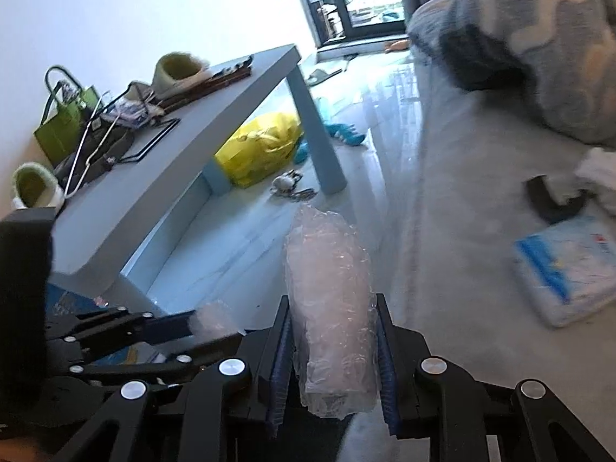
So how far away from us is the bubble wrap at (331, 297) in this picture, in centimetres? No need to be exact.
About 10 cm from the camera.
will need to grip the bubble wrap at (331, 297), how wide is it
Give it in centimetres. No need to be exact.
About 3 cm across.
